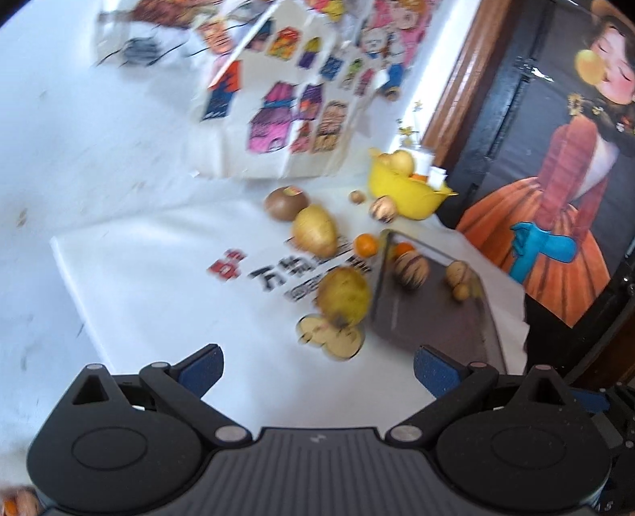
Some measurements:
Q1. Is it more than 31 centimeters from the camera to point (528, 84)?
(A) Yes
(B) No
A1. A

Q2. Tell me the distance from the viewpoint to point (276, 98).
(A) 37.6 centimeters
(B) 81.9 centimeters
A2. A

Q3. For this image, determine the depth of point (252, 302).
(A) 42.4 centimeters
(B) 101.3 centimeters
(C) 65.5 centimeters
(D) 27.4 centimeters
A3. D

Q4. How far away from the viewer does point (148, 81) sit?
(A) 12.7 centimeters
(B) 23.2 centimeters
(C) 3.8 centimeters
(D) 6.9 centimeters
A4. B

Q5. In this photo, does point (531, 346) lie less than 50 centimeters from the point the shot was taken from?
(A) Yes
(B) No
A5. B

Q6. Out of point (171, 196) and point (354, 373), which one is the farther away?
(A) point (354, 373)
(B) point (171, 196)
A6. B

